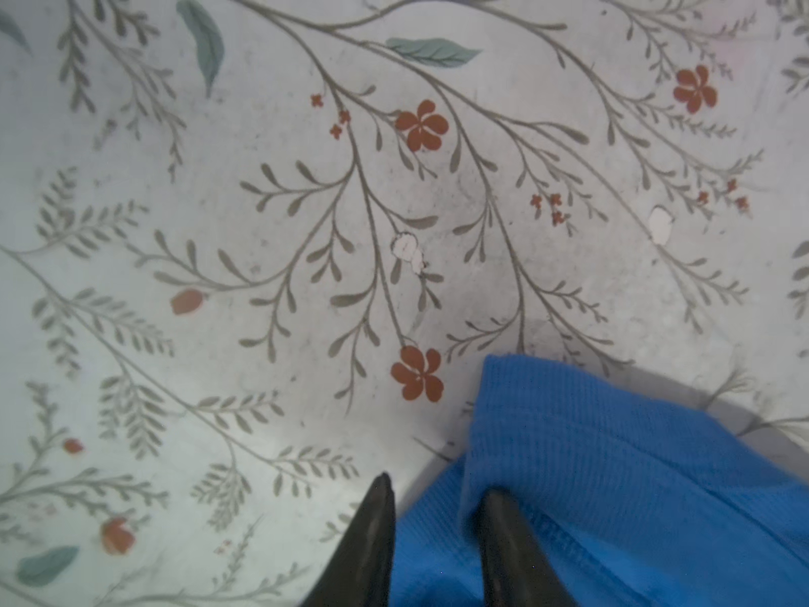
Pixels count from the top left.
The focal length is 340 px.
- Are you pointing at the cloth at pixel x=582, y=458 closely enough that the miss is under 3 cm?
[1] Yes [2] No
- 2
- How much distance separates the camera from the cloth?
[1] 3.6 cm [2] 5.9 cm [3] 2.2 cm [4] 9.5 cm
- 4
